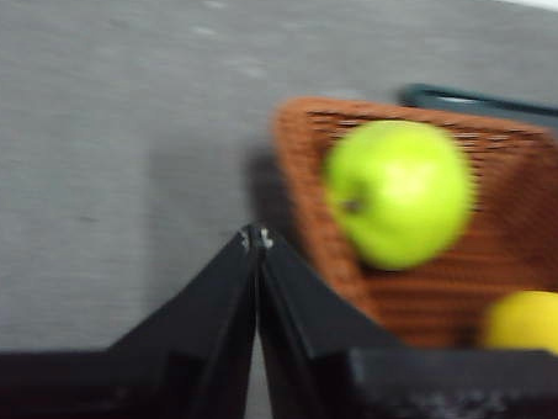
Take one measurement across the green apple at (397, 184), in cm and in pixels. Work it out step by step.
Real size ≈ 7.2 cm
Edge pixels: (359, 124), (441, 252)
Size in pixels = √((441 − 359)² + (252 − 124)²) = 152 px
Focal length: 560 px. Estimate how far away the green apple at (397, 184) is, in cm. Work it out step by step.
Distance = focal length × real size / size in pixels = 560 × 7.2 / 152 = 26.5 cm
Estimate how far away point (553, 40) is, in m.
0.742
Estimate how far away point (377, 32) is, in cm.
61.4
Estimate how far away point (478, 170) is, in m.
0.354
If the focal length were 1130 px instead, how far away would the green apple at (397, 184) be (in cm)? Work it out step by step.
Distance = focal length × real size / size in pixels = 1130 × 7.2 / 152 = 53.5 cm
